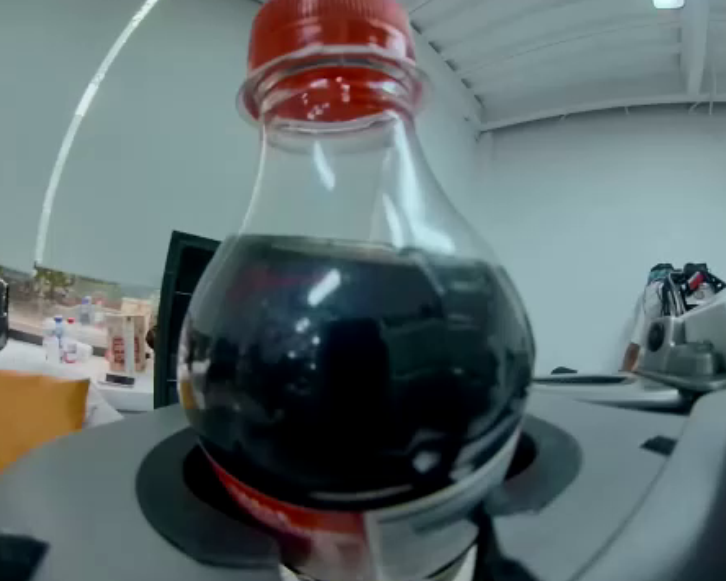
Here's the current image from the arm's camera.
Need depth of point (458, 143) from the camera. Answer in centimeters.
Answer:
Looks like 188.0 centimeters.
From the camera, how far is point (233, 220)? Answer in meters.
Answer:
About 1.089 meters.
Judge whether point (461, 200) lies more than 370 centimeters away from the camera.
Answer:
no
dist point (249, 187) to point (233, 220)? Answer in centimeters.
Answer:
About 18.6 centimeters.
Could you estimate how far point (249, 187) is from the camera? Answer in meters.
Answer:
Somewhere near 1.101 meters.
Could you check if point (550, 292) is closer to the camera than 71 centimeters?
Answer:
no
